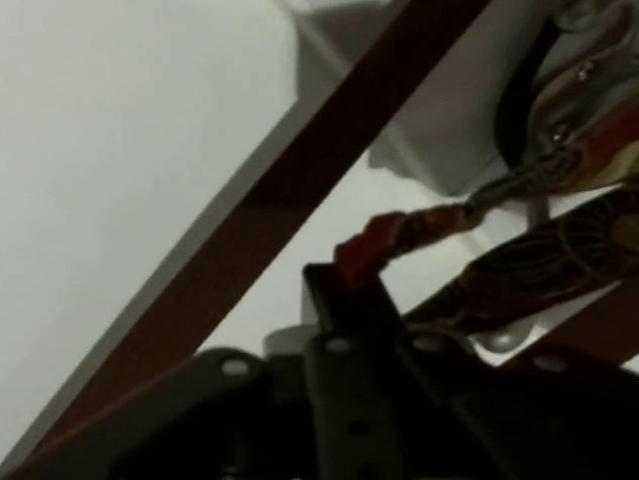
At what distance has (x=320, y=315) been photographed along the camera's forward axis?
146 millimetres

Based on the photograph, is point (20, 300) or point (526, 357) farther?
point (20, 300)

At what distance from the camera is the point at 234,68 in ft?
0.686

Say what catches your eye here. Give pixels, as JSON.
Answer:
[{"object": "metal hanger", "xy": [584, 69]}]

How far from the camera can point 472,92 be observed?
22.6cm

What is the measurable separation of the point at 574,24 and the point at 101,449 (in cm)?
16.8

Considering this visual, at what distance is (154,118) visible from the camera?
207 mm

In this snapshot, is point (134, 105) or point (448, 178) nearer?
point (134, 105)

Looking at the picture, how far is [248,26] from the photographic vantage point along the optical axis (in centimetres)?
20.6

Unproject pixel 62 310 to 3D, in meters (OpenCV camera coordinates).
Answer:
(-0.079, 0.022, 0.219)

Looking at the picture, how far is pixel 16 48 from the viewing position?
0.617 feet

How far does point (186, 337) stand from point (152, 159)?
0.173 feet

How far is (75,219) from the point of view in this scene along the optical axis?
21.0 centimetres

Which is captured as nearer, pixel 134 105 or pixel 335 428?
pixel 335 428

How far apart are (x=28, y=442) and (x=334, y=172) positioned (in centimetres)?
13.0

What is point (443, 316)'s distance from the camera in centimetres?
15.7

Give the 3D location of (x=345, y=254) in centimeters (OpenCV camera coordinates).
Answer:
(0.5, 0.3, 16.4)
